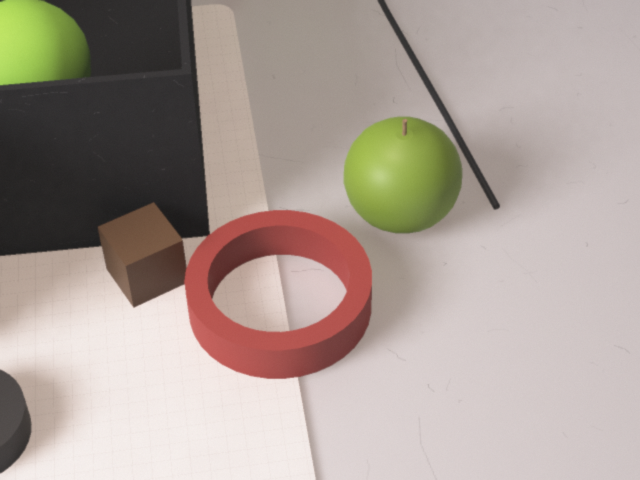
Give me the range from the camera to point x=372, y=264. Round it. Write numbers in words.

Twenty-nine inches

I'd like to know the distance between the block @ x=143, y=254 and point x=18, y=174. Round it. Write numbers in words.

Three inches

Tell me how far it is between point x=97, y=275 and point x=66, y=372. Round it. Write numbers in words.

Three inches

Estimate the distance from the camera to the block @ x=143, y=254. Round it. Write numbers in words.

Twenty-seven inches

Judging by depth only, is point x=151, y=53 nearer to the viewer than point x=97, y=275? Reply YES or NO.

NO

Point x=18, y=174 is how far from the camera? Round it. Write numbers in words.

Twenty-seven inches

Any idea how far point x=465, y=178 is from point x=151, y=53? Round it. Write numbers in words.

Nine inches

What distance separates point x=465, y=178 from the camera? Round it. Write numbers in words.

Thirty inches

